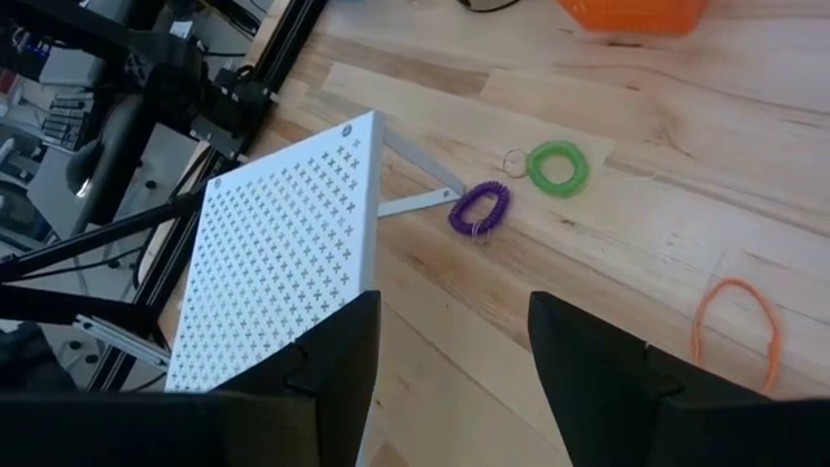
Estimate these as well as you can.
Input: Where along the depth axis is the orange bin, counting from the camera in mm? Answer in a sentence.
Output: I'd estimate 321 millimetres.
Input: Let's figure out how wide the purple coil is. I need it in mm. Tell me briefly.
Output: Best guess: 58 millimetres.
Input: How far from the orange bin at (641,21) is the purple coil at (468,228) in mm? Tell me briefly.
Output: About 212 millimetres apart.
